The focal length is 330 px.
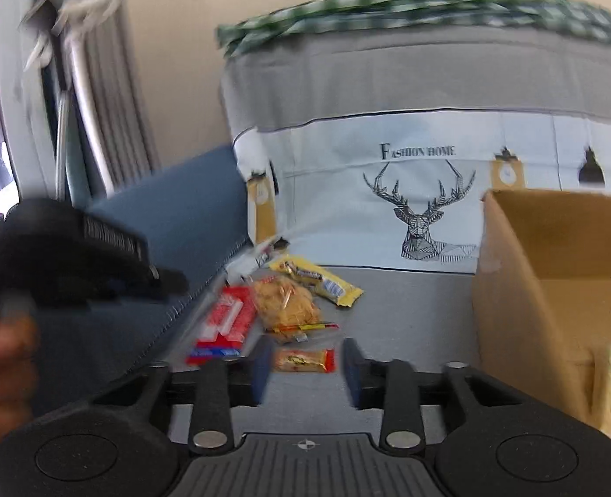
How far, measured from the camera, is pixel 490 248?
0.253 m

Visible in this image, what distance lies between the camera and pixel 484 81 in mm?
441

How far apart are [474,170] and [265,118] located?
0.378 m

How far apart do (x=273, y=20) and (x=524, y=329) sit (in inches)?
23.76

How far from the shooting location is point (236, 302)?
394 millimetres

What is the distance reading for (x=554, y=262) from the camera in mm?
287

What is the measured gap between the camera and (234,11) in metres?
0.669

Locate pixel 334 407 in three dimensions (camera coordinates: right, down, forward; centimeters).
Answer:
(2.4, 13.0, 24.6)

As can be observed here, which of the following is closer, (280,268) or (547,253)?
(547,253)

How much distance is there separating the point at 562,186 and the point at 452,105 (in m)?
0.231

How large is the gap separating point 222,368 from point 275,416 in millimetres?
187

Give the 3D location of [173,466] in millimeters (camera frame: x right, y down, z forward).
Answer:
(-24, 38, 45)

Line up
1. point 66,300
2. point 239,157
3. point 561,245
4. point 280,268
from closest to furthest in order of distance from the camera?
point 66,300, point 561,245, point 280,268, point 239,157

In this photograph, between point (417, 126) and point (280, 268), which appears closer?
point (280, 268)

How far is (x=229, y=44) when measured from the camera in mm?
531

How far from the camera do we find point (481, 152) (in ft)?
1.528

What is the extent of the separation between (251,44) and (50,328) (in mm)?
558

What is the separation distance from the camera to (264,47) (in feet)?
1.756

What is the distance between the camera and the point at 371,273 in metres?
0.419

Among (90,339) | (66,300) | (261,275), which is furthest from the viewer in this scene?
(261,275)

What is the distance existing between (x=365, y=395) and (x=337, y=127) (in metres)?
0.522

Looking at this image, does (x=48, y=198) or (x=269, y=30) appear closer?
(x=48, y=198)

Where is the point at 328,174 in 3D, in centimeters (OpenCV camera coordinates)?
(3.9, -12.9, 56.1)
